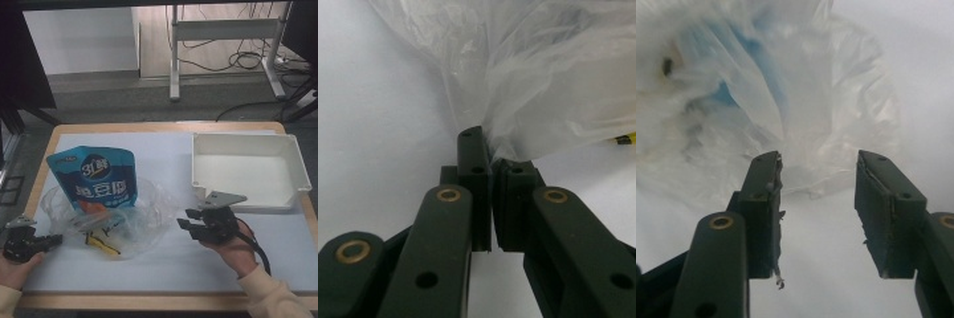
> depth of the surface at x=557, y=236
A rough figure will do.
About 6 centimeters from the camera.
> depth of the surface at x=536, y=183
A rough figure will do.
About 8 centimeters from the camera.
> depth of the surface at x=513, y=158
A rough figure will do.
About 10 centimeters from the camera.
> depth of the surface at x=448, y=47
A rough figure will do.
About 11 centimeters from the camera.
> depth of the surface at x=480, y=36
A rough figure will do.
About 11 centimeters from the camera.
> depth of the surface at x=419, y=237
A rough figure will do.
About 6 centimeters from the camera.
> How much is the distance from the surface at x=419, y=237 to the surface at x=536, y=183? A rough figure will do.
roughly 4 centimeters
